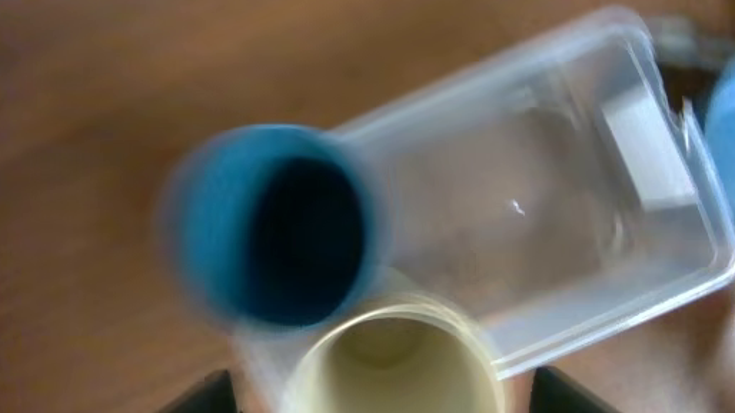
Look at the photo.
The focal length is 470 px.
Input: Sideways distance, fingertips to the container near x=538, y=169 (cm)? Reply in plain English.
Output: The lateral move that lines the hand up with the container near x=538, y=169 is 12.7 cm right.
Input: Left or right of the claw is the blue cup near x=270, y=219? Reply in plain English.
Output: With the gripper as reference, the blue cup near x=270, y=219 sits to the left.
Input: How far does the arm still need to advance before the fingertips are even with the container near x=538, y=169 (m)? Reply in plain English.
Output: Measured along the approach axis, the fingertips are short of the container near x=538, y=169 by 0.306 m.
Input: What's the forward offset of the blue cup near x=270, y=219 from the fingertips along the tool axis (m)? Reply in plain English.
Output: Looking down the gripper's axis, the fingertips are behind the blue cup near x=270, y=219 by 0.180 m.
